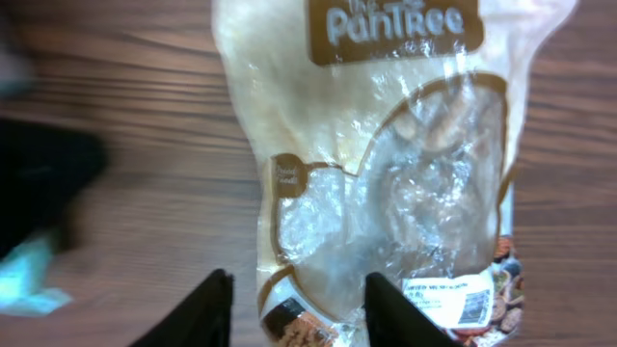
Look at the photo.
Input: Depth reading at the spot at (x=156, y=226)?
1) 51 mm
2) 119 mm
3) 78 mm
4) 182 mm
Output: 4) 182 mm
Input: how far away is the spot at (x=237, y=137) from the camera in this shot
1) 165 mm
2) 54 mm
3) 95 mm
4) 31 mm
Output: 1) 165 mm
Input: Work out how far the spot at (x=49, y=205) is from the camera's viewpoint.
1) 324 mm
2) 613 mm
3) 171 mm
Output: 3) 171 mm
Input: Where along the depth axis is the spot at (x=32, y=284), counting from the camera?
1) 155 mm
2) 101 mm
Output: 1) 155 mm
Input: Depth estimate for the spot at (x=143, y=109), please.
1) 53 mm
2) 30 mm
3) 161 mm
4) 92 mm
Output: 3) 161 mm
